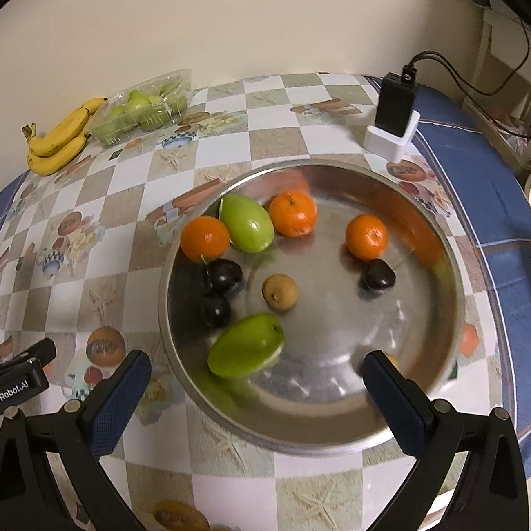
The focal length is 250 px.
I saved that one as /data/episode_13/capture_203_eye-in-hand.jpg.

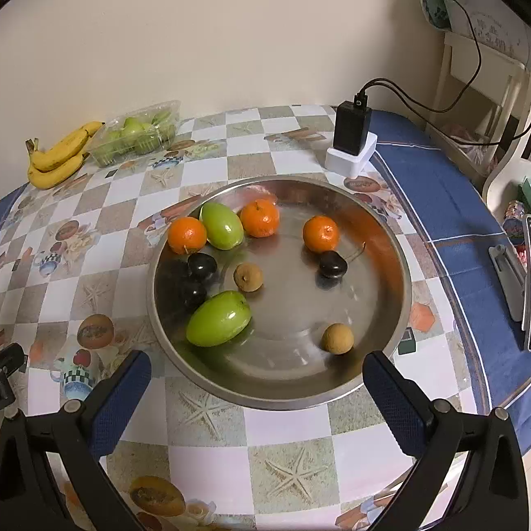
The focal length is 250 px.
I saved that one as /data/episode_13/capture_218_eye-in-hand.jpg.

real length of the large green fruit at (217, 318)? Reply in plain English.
5.7 centimetres, roughly.
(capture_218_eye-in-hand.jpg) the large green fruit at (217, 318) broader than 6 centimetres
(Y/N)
N
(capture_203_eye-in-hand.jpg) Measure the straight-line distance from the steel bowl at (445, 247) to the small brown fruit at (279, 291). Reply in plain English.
They're about 14.3 centimetres apart.
